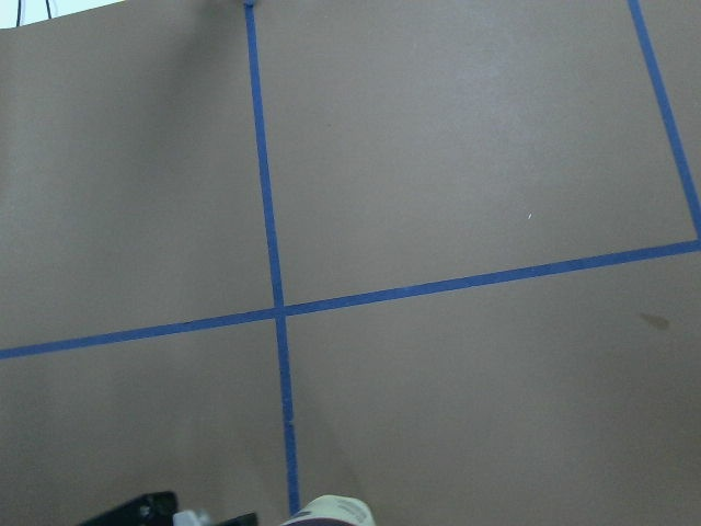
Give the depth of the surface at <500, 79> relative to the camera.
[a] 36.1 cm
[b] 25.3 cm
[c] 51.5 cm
[c] 51.5 cm
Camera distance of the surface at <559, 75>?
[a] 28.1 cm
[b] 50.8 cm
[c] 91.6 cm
[b] 50.8 cm
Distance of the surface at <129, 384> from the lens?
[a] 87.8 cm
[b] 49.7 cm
[b] 49.7 cm
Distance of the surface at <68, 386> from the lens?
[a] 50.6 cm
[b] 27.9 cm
[a] 50.6 cm
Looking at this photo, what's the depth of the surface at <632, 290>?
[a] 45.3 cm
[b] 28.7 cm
[a] 45.3 cm
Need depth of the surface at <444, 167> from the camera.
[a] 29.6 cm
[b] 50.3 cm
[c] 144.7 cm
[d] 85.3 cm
[b] 50.3 cm
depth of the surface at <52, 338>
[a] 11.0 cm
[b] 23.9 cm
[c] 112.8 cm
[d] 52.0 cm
[d] 52.0 cm
